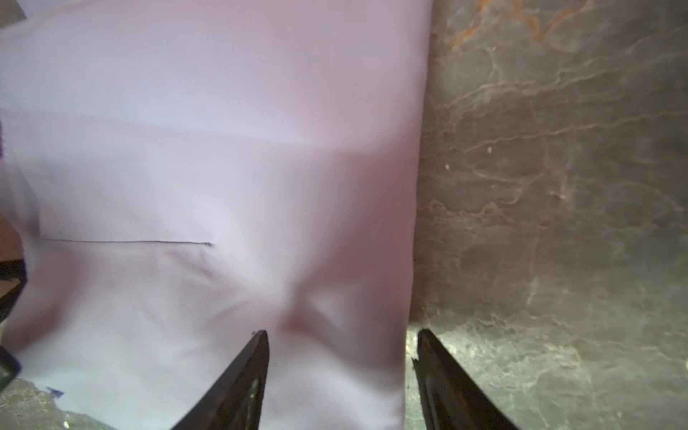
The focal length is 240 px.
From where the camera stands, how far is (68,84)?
0.325 ft

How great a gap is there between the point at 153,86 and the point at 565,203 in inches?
6.87

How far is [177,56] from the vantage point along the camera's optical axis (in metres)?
0.09

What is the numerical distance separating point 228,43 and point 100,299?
0.11 m

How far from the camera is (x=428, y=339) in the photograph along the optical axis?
0.09 metres

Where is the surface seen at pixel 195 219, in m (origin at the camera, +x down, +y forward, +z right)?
(0.004, 0.102, -0.061)

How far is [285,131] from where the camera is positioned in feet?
0.32

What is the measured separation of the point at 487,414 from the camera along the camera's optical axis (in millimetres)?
59

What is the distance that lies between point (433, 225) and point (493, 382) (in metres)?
0.07

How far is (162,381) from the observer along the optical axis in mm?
100

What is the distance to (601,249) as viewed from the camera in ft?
0.33

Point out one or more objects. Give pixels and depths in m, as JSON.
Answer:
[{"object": "cloth", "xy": [223, 149], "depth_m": 0.097}]

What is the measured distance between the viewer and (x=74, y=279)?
0.11m

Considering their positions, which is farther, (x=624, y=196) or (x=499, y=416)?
(x=624, y=196)

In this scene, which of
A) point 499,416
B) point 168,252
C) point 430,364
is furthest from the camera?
point 168,252

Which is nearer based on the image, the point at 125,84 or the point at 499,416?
the point at 499,416

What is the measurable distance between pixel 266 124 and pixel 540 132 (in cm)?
11.3

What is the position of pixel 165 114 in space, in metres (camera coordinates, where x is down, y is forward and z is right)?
(-0.035, 0.097, -0.070)
